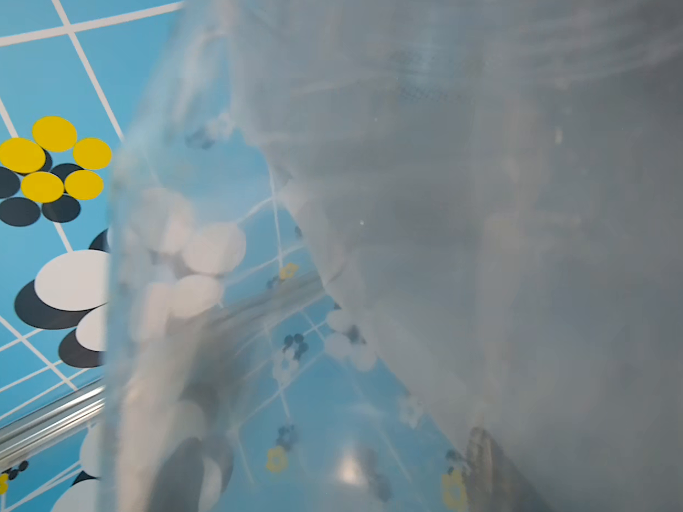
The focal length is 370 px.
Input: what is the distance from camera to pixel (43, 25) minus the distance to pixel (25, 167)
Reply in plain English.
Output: My estimate is -2.1 inches.
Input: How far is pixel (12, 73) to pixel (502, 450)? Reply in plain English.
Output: That's roughly 16.8 inches.
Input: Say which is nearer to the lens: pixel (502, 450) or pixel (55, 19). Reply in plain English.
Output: Pixel (502, 450).
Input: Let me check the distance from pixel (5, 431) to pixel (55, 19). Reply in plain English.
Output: Looks like 20.2 inches.
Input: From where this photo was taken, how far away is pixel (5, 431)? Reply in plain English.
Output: The depth is 19.5 inches.
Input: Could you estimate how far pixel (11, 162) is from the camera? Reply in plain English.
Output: 12.9 inches or so.
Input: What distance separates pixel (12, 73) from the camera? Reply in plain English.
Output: 11.5 inches from the camera.
